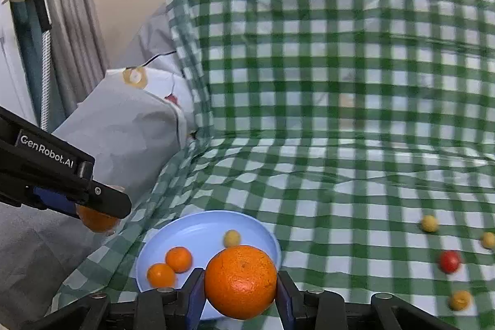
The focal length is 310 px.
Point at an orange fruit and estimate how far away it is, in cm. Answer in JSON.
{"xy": [240, 277], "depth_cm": 11.7}
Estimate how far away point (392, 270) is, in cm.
36.9
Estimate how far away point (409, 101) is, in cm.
56.8
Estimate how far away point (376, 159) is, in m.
0.561
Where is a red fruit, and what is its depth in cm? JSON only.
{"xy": [450, 260], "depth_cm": 33.9}
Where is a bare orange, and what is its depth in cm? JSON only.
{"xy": [160, 275], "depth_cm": 37.2}
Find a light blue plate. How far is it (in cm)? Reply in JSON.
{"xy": [199, 232], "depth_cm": 46.4}
